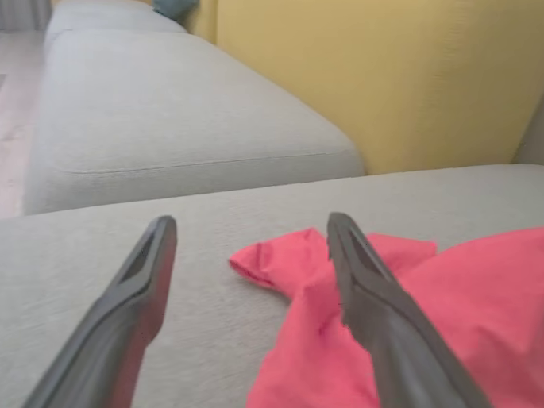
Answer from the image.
The spot at pixel [323, 193] sits 0.458 metres from the camera.
The estimated distance from the spot at pixel [323, 193] to the spot at pixel [520, 370] is 0.283 metres.
Of the spot at pixel [310, 80] and the spot at pixel [317, 292], the lower depth value goes to the spot at pixel [317, 292].
The spot at pixel [428, 217] is at a depth of 0.427 metres.
Checking the spot at pixel [244, 70] against the spot at pixel [322, 360], the one with less depth is the spot at pixel [322, 360].
From the viewpoint of this photo, the spot at pixel [520, 370] is 0.199 metres away.
